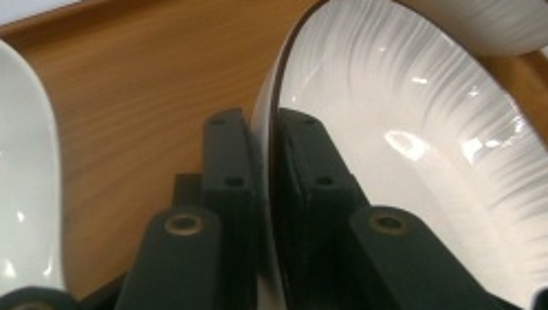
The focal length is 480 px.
Is the spot at [126, 183] farther from the camera than the spot at [247, 23]?
1: No
2: Yes

1

Who's closer to the camera, the spot at [395, 245] or the spot at [179, 168]?
1: the spot at [395, 245]
2: the spot at [179, 168]

1

Is the spot at [461, 64] more than 12 cm from where the picture was taken?
1: Yes
2: No

1

I need the actual distance from the spot at [126, 183] to the spot at [163, 168], not the on-screen one. In cm, please.

1.3 cm

the depth at the spot at [163, 168]?
1: 9.9 cm
2: 14.2 cm

2

